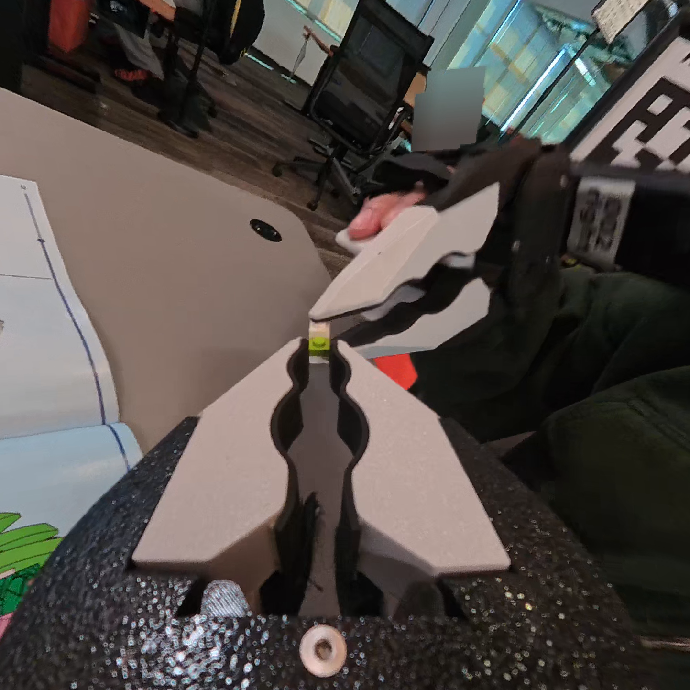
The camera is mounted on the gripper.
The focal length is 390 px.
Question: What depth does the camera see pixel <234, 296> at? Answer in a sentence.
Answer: It's 28.8 cm away.

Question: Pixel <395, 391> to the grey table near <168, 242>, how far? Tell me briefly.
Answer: Estimated: 25.2 cm.

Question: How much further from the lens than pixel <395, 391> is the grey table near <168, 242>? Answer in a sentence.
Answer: The grey table near <168, 242> is farther by 18.4 cm.

